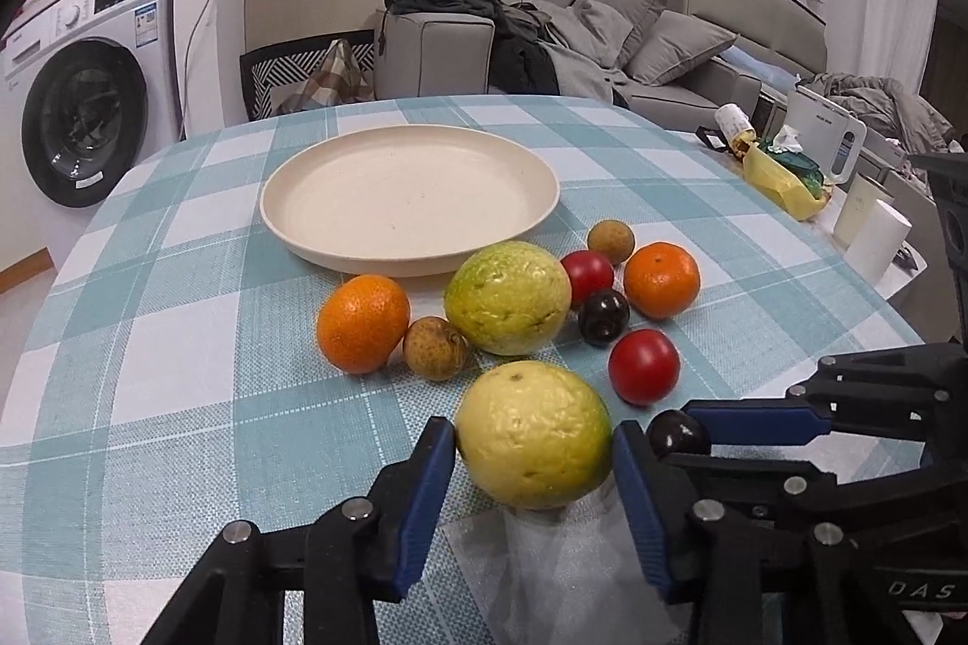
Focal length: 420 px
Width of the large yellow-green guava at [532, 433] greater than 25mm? yes
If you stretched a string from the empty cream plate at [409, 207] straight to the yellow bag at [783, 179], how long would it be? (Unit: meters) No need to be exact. 0.61m
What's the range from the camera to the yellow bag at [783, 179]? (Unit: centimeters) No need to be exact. 58cm
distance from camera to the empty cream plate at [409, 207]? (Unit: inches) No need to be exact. 10in
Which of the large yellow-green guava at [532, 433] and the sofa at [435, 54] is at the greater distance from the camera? the sofa
